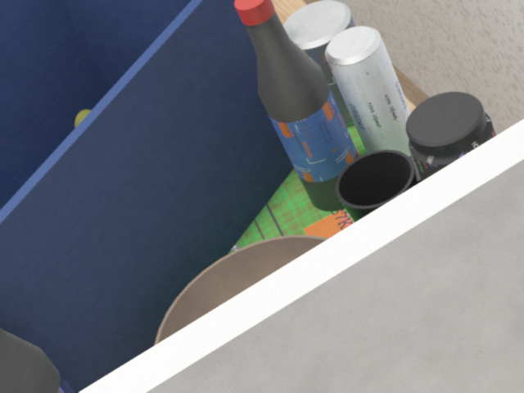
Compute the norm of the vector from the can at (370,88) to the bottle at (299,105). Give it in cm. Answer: roughly 7.6 cm
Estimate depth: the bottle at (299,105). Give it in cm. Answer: 106.4 cm or so.
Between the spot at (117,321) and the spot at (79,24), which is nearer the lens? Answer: The spot at (117,321) sits closer.
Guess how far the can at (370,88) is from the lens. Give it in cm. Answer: 110.0 cm from the camera.
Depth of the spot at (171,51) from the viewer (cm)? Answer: Around 105.7 cm.
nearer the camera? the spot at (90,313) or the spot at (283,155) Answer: The spot at (90,313).
